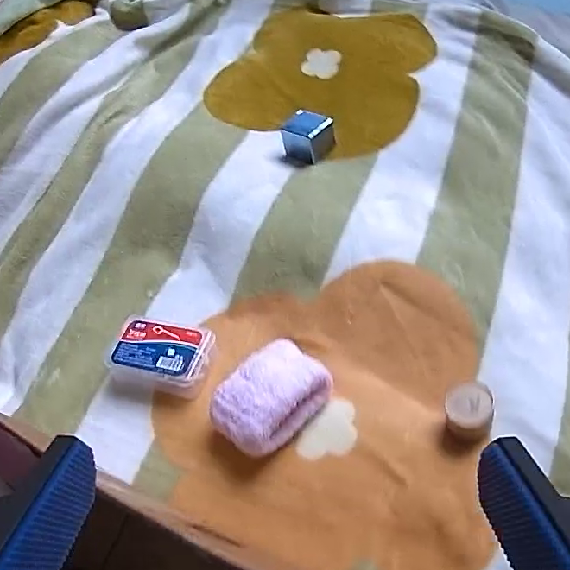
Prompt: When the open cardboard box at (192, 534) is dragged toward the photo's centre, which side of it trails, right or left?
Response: left

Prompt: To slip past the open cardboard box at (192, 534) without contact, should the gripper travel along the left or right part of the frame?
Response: right

